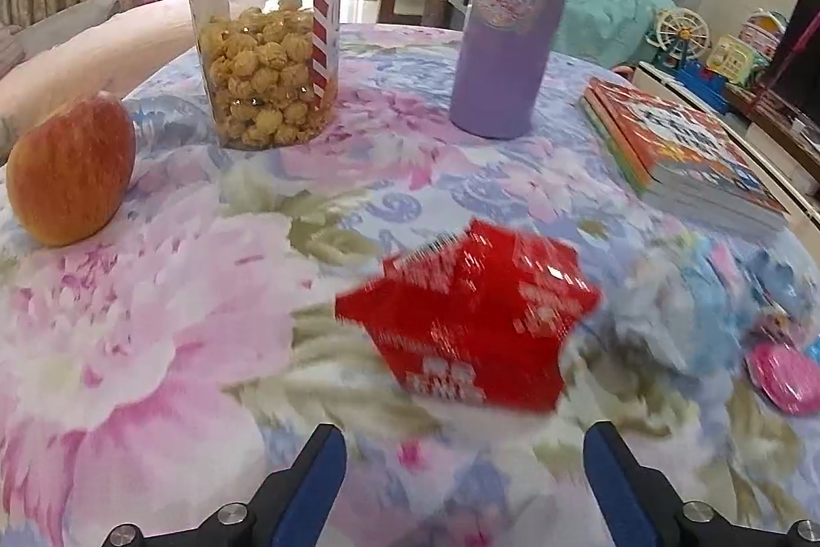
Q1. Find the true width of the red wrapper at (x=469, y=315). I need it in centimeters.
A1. 6.3

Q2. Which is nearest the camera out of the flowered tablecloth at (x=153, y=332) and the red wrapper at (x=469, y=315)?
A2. red wrapper

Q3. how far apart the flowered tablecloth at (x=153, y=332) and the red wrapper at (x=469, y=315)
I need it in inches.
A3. 5.3

